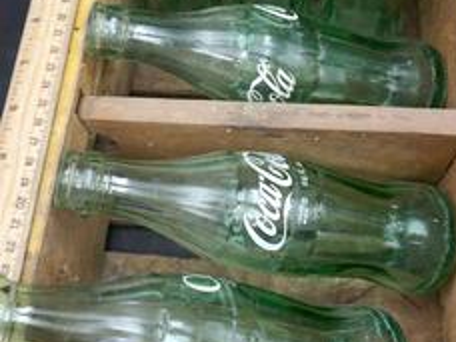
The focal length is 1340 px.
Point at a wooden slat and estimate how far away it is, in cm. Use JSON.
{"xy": [285, 133], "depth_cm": 64.0}
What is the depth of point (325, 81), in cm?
67.8
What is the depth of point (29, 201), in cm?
61.9
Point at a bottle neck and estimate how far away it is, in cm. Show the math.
Pixel: (109, 187)
Edges: (57, 183), (169, 191)
Size in the image = √((169 − 57)² + (191 − 183)²) = 112 px
Real size ≈ 5.1 cm
Depth = focal length × real size ÷ size in the image = 1340 × 5.1 ÷ 112 = 61.0 cm
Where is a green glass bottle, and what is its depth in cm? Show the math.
Pixel: (275, 213)
Edges: (59, 177), (455, 245)
Size in the image = √((455 − 59)² + (245 − 177)²) = 402 px
Real size ≈ 18.9 cm
Depth = focal length × real size ÷ size in the image = 1340 × 18.9 ÷ 402 = 63.0 cm
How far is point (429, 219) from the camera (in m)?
0.649
